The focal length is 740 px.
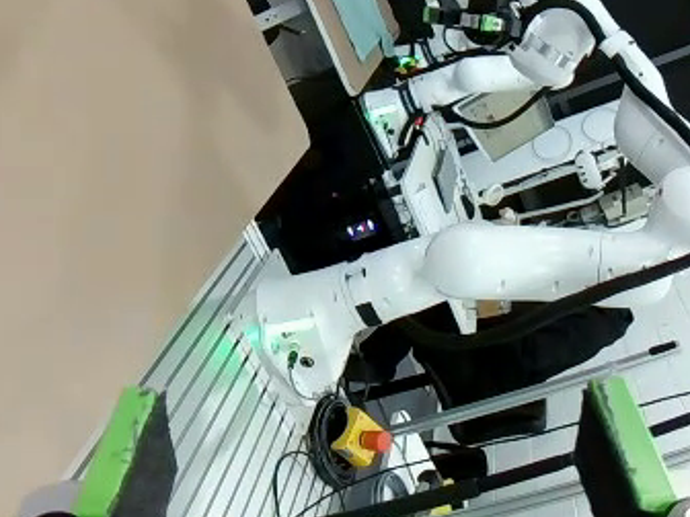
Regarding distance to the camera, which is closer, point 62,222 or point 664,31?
point 62,222

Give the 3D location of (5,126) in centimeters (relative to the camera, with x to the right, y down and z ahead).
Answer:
(-28.2, -10.4, 56.6)

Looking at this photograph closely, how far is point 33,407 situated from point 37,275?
0.354ft

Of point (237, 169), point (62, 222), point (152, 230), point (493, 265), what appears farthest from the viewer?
point (493, 265)

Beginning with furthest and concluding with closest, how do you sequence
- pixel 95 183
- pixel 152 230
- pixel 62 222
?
pixel 152 230
pixel 95 183
pixel 62 222

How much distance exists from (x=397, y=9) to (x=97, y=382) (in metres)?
2.88

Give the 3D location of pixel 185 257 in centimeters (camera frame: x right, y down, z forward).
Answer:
(-16.8, 0.0, 77.5)

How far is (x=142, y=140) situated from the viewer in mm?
762

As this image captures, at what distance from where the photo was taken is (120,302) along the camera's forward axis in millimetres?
646

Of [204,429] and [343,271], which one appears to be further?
[343,271]

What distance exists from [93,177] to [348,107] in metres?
1.52

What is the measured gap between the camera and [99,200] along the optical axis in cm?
66.5

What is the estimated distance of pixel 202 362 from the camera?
99.9 cm

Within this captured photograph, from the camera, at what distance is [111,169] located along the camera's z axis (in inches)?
27.37

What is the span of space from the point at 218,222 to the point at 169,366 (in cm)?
20.6

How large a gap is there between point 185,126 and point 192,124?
0.01 m

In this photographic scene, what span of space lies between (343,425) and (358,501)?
0.440 ft

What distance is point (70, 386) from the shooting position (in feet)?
1.81

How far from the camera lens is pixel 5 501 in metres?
0.45

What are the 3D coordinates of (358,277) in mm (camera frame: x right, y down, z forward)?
(20, 30, 1117)

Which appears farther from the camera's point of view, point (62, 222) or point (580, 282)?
point (580, 282)

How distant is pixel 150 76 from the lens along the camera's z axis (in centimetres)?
81.2

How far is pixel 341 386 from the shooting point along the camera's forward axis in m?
1.39
